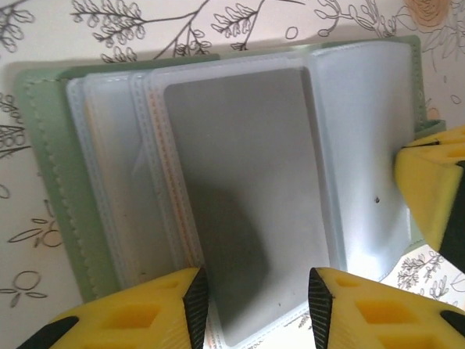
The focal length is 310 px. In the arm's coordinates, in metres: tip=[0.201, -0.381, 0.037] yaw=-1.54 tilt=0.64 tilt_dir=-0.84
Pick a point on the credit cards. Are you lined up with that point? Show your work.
Credit cards: pixel (243, 194)
Spot straight below the gripper: (239, 268)
Offset right in the picture ~ 0.002 m
Offset up in the picture ~ 0.026 m
Picture right, in the arm's axes = (cos(yaw), sin(yaw)) = (cos(-1.54), sin(-1.54)) = (0.031, -1.000)
Picture up, in the arm's axes = (-sin(yaw), cos(yaw)) = (1.000, 0.031)
Move = offset right * picture right + offset up * picture up = 0.002 * (0.031, -1.000) + 0.026 * (1.000, 0.031) = (0.026, -0.001) m
Target = tip + move = (0.201, -0.381) + (0.026, -0.001) = (0.227, -0.382) m
Distance to move = sqrt(0.026**2 + (-0.001)**2) = 0.026 m
Lined up (within 0.02 m)? 0.026 >= 0.02, so no
